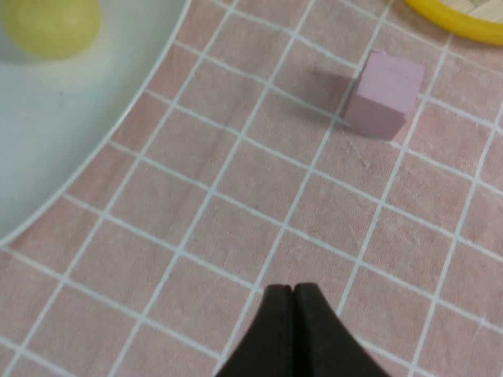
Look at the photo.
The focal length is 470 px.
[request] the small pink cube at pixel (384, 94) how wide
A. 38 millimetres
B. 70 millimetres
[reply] A
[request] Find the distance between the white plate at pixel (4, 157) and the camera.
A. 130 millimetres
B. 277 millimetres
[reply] B
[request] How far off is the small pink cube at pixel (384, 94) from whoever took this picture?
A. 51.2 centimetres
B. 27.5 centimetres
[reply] B
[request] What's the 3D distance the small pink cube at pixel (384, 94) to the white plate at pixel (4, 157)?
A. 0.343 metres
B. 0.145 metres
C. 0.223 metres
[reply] C
